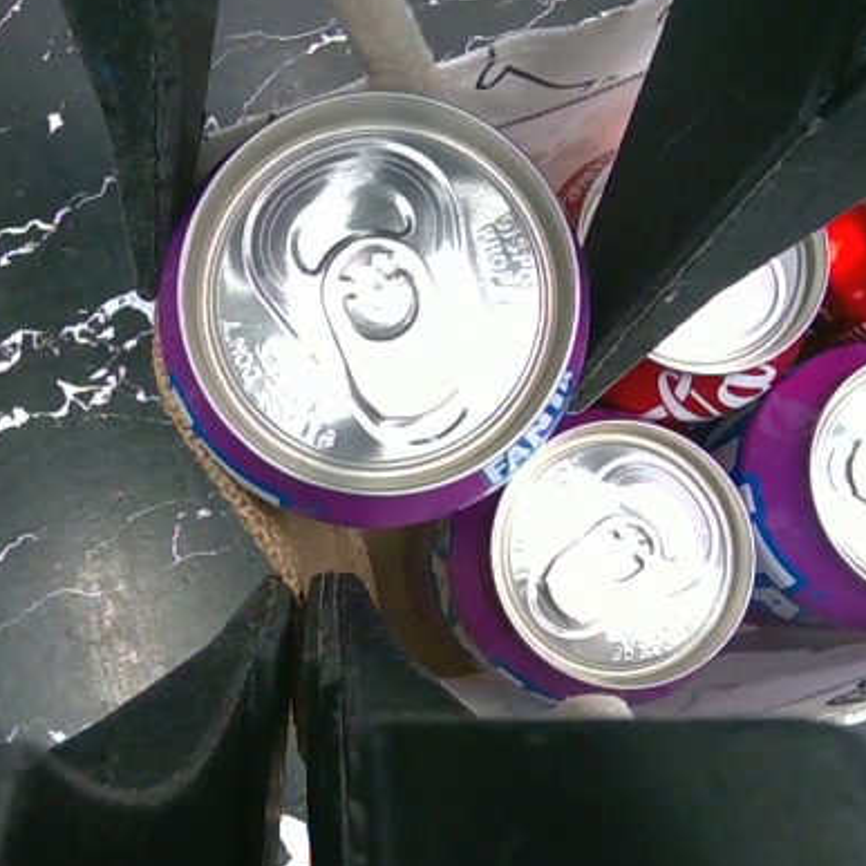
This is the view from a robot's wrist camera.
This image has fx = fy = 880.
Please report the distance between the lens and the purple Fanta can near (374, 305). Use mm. 120
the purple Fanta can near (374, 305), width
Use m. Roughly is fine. 0.06
